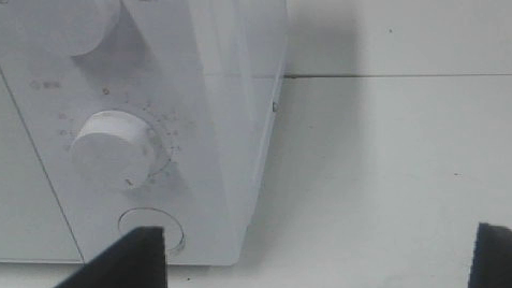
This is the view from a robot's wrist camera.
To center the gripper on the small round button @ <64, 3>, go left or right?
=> Left
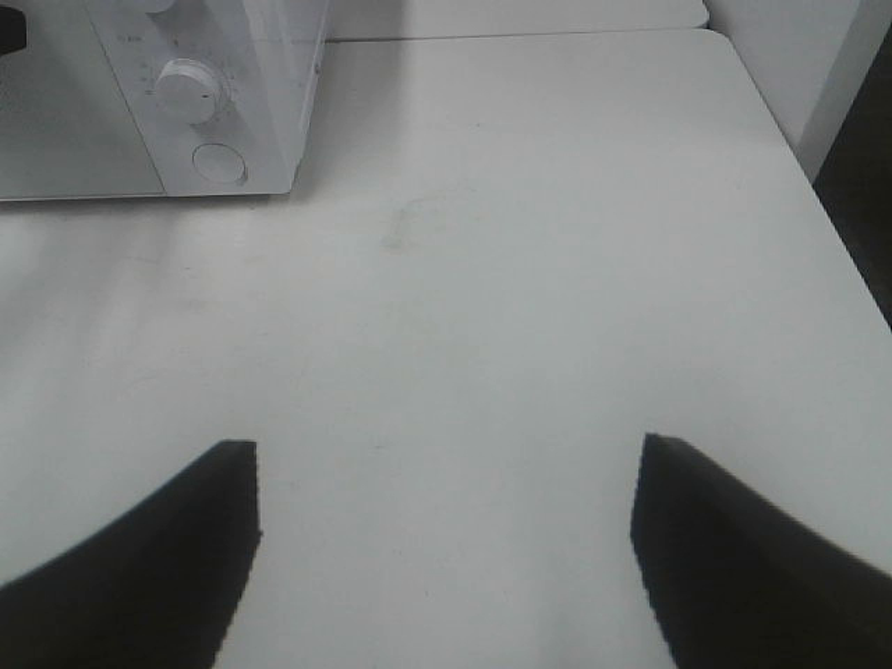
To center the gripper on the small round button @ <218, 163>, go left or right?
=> Left
